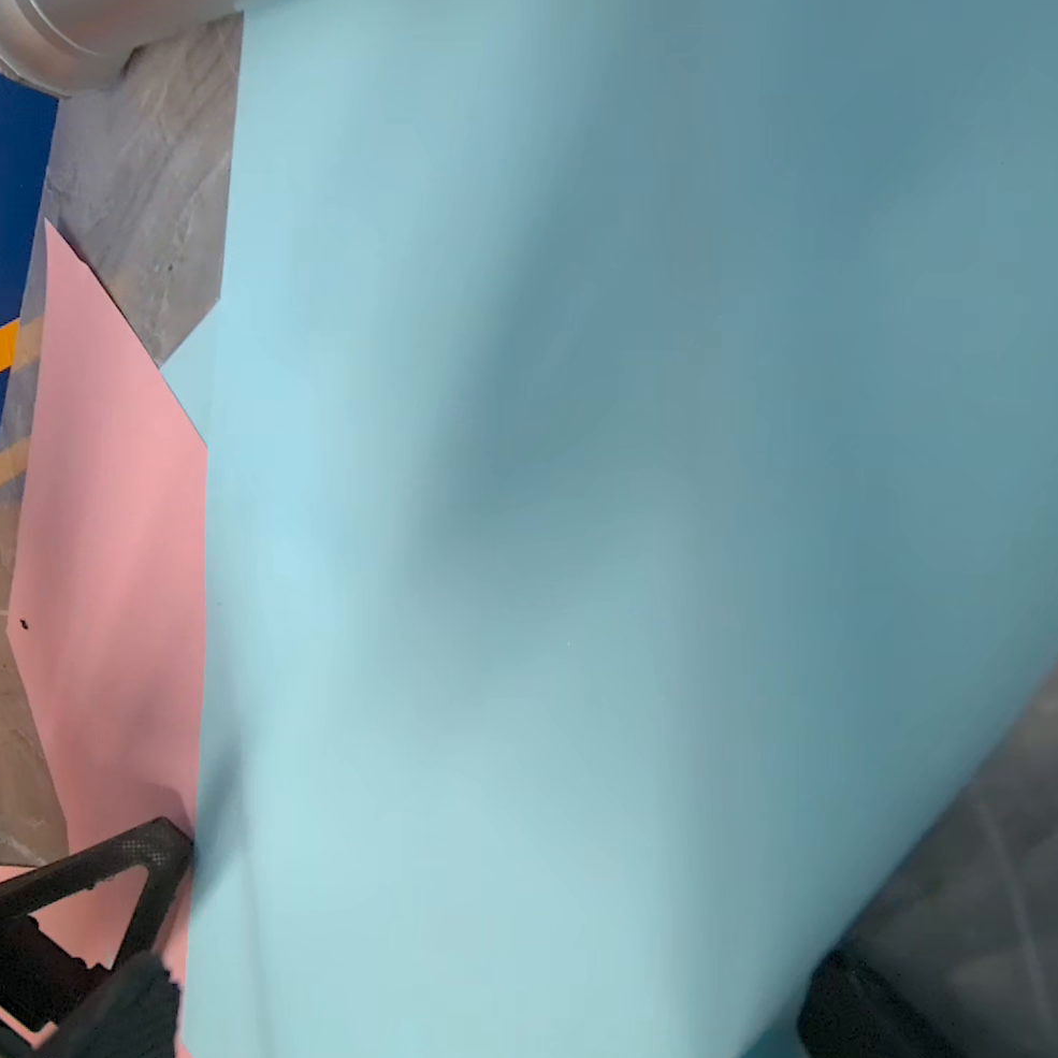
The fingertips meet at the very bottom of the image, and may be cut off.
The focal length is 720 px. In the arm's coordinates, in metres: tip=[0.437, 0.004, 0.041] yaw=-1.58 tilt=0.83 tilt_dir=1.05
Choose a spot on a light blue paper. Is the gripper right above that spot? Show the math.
Light blue paper: at (748, 281)
Where the gripper would land: (639, 897)
Offset right in the picture ≈ 0.016 m
Offset up in the picture ≈ 0.089 m
Picture right, in the arm's axes = (cos(yaw), sin(yaw)) = (cos(-1.58), sin(-1.58)) = (-0.009, -1.000)
Picture up, in the arm's axes = (-sin(yaw), cos(yaw)) = (1.000, -0.009)
Move = offset right * picture right + offset up * picture up = 0.016 * (-0.009, -1.000) + 0.089 * (1.000, -0.009) = (0.089, -0.017) m
Target = tip + move = (0.437, 0.004) + (0.089, -0.017) = (0.526, -0.013) m
Length of the move = sqrt(0.089^2 + (-0.017)^2) = 0.091 m
Lined up (within 0.02 m)? 0.091 >= 0.02, so no
